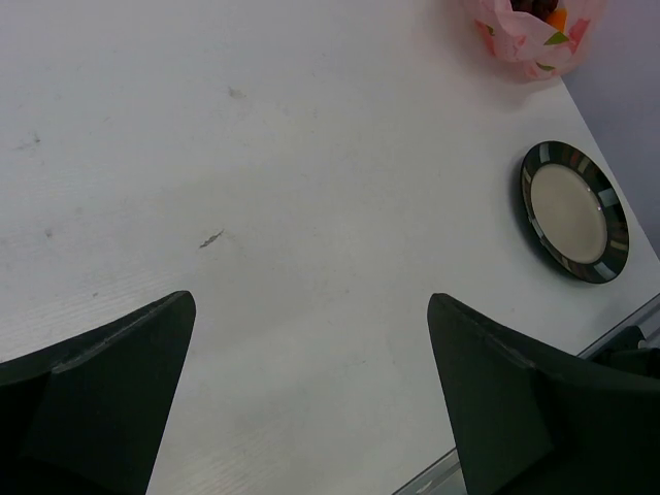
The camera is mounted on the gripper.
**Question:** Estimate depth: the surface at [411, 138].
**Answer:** 525mm

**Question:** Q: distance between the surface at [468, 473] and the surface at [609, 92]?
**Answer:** 826mm

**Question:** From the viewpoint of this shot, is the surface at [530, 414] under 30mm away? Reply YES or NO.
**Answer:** NO

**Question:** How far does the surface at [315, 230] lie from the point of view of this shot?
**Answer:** 428mm

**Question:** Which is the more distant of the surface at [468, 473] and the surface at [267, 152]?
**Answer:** the surface at [267, 152]

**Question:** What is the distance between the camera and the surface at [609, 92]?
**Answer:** 702mm

